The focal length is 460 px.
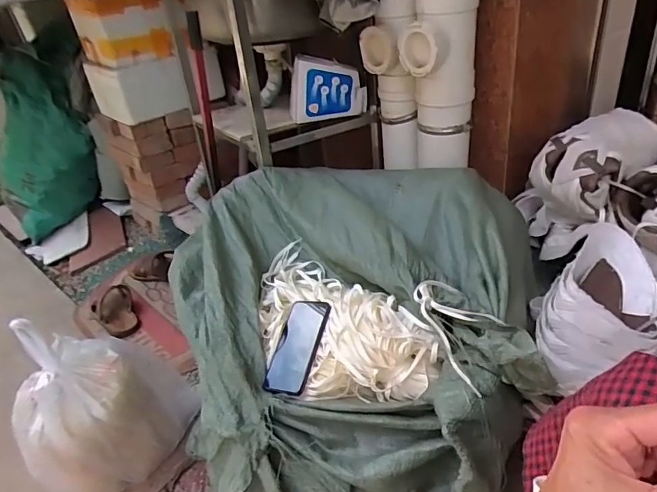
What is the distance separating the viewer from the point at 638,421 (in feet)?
0.83

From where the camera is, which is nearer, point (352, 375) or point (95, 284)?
point (352, 375)

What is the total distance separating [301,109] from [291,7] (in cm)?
22.3

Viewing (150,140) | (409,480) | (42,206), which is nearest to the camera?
(409,480)

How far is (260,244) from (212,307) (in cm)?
18.1

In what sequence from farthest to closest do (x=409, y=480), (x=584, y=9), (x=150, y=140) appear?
(x=150, y=140) → (x=584, y=9) → (x=409, y=480)

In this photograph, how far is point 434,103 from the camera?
36.04 inches

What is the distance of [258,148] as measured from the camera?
101.5 centimetres

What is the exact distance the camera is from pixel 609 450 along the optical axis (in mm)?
252

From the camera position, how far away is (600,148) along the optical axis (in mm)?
733

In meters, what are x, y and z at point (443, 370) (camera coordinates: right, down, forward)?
(0.166, 0.179, 0.658)

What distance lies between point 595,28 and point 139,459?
4.005ft

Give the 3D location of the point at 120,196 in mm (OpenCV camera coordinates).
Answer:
(-787, -187, 1780)

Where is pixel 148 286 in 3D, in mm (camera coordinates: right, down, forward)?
(-519, 119, 1356)

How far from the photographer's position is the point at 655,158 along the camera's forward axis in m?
0.88

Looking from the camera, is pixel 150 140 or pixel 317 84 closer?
pixel 317 84

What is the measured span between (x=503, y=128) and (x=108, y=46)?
1.02 m

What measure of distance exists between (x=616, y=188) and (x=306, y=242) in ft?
1.85

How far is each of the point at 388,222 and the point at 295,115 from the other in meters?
0.46

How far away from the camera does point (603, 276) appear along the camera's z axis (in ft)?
2.34

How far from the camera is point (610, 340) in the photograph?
0.61 meters

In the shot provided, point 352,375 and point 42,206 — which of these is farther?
point 42,206

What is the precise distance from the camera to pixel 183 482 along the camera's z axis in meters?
0.84
